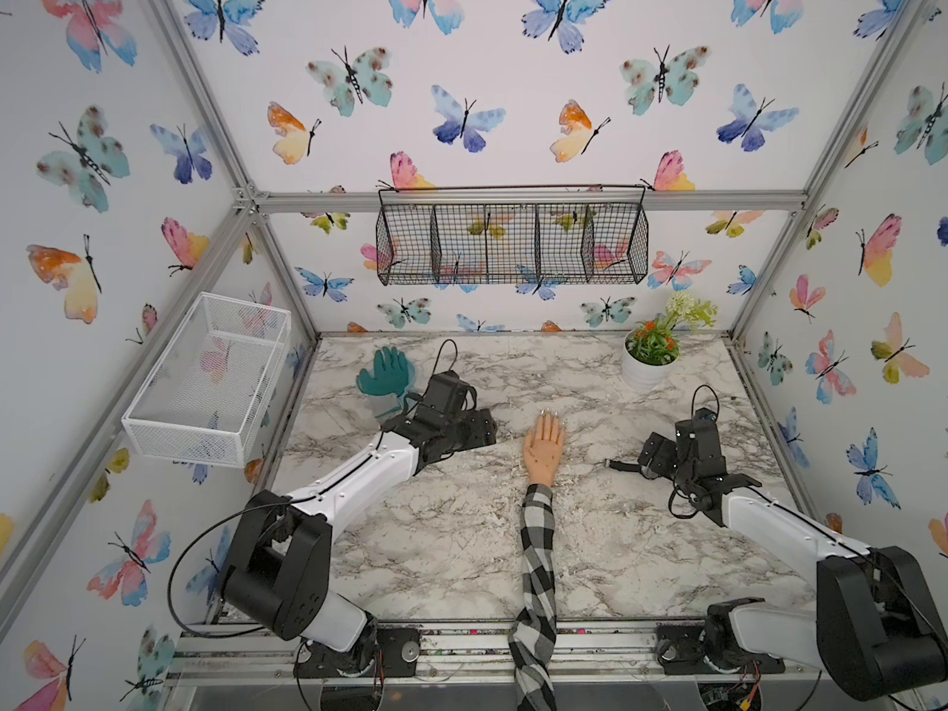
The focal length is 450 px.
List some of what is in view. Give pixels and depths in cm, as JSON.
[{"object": "black white plaid sleeve", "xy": [538, 617], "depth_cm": 74.5}, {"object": "green rubber glove", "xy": [393, 373], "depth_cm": 113.9}, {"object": "potted plant white pot", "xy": [652, 347], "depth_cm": 99.8}]
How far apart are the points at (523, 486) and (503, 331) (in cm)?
49.4
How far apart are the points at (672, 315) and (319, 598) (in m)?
0.915
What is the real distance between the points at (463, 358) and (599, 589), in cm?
63.6
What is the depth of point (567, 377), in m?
1.149
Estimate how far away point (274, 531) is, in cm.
47.6
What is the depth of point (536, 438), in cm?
100.8
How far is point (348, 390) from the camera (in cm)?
111.4
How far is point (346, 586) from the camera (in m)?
0.838
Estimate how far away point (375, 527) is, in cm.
89.7
